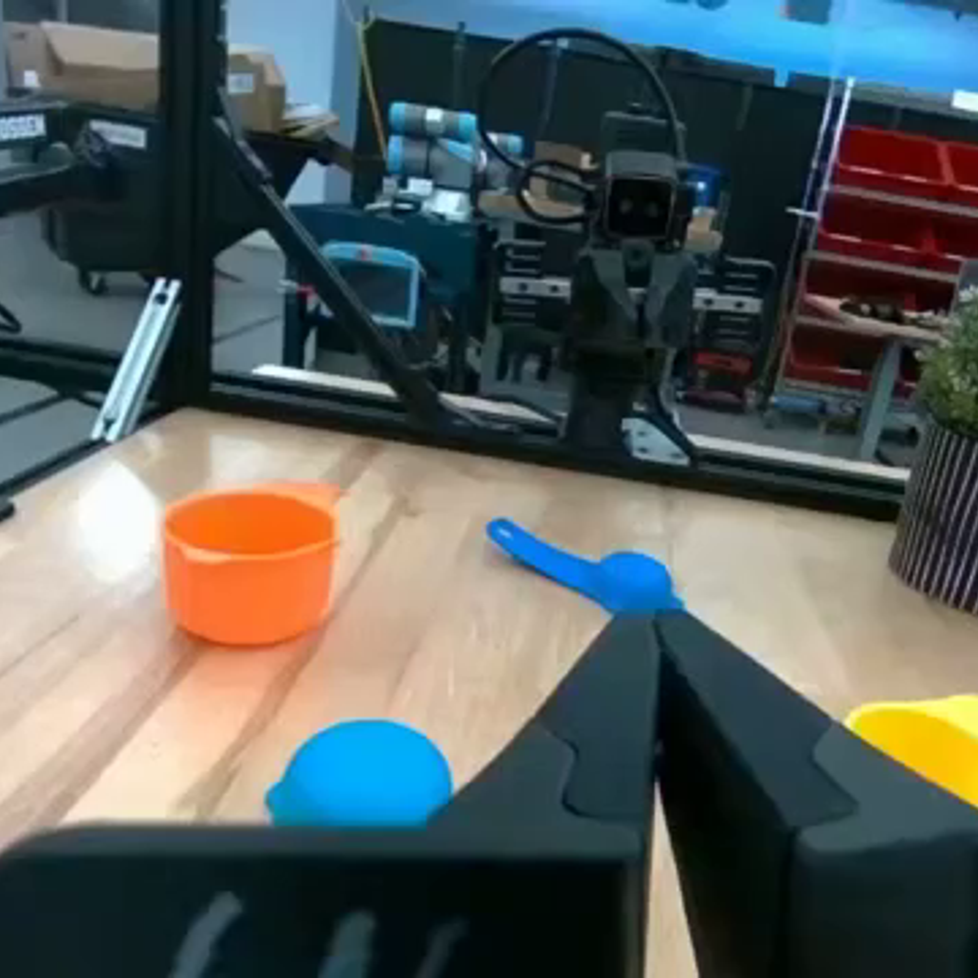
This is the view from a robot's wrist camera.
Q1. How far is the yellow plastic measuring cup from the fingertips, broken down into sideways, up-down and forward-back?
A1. 16 centimetres to the right, then 18 centimetres down, then 22 centimetres forward

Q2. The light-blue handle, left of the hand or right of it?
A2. Left

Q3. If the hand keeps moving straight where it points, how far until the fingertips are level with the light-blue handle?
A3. 41 centimetres

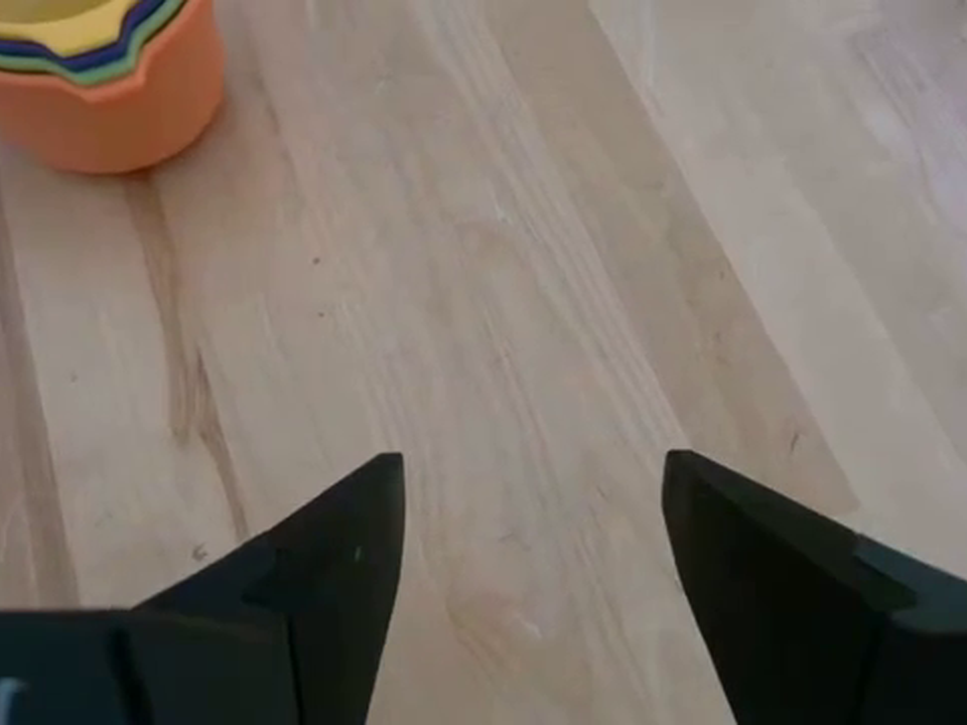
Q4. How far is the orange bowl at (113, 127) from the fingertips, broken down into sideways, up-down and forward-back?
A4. 11 centimetres to the left, then 5 centimetres up, then 10 centimetres forward

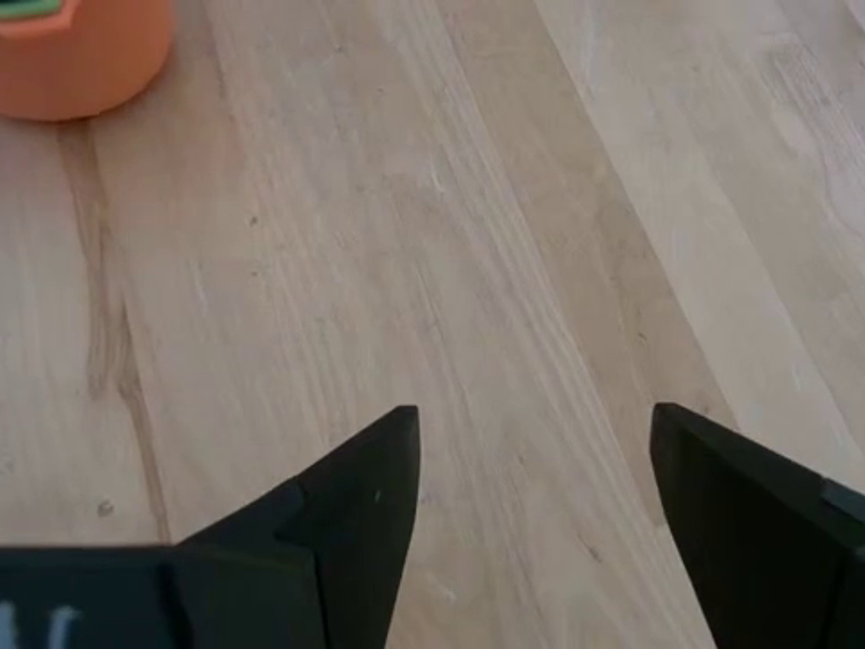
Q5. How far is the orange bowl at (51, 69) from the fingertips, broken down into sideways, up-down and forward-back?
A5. 13 centimetres to the left, then 7 centimetres up, then 8 centimetres forward

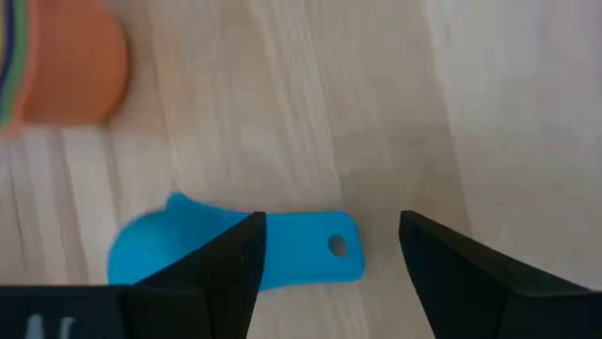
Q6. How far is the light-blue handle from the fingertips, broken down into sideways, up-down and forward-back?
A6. 1 centimetre to the left, then 2 centimetres down, then 1 centimetre forward

